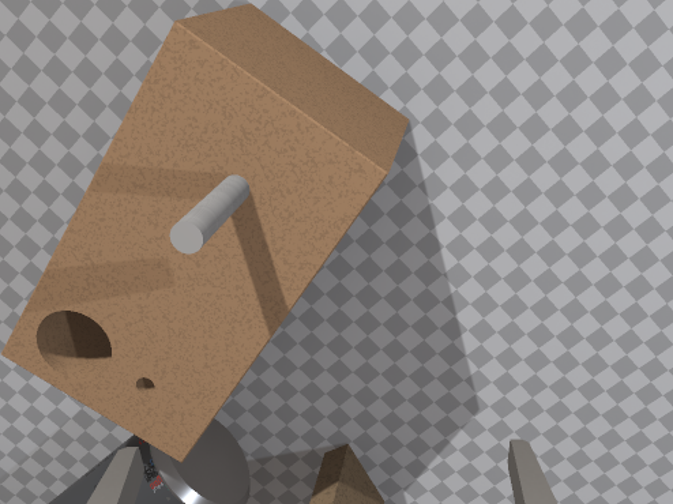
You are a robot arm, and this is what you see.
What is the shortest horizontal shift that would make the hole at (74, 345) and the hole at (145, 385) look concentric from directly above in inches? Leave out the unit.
1.0
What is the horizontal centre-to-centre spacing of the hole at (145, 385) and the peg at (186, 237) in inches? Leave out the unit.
3.0
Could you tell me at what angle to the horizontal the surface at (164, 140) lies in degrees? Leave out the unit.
0
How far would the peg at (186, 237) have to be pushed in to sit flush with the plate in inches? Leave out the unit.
1.7
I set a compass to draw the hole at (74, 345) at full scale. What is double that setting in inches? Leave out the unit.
1.0
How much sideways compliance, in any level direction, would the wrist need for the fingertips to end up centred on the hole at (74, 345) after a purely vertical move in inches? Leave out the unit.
4.0
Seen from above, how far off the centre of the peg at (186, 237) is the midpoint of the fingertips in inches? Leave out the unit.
1.9
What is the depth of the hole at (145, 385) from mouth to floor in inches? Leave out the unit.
0.2
